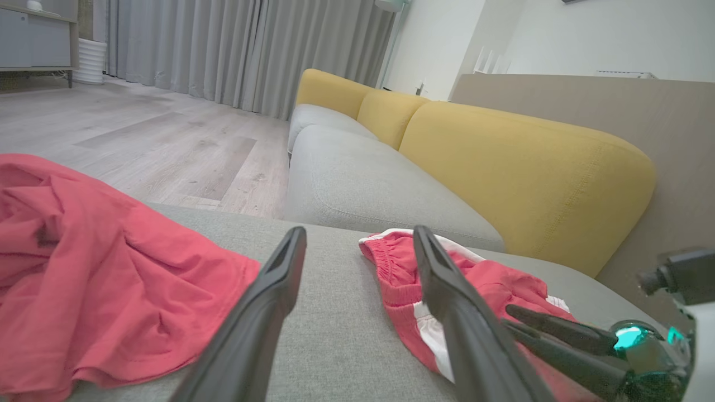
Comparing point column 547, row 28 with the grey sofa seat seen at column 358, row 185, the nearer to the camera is the grey sofa seat seen at column 358, row 185.
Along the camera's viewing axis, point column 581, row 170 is 66.1 cm out.
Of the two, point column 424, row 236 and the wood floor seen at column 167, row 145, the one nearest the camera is point column 424, row 236.
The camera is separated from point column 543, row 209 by 71.8 cm.
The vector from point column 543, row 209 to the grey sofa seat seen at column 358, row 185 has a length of 49.8 cm.
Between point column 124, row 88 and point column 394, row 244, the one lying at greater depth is point column 124, row 88.
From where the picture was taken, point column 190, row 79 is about 301.4 cm away.
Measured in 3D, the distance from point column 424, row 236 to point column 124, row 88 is 351.3 cm.
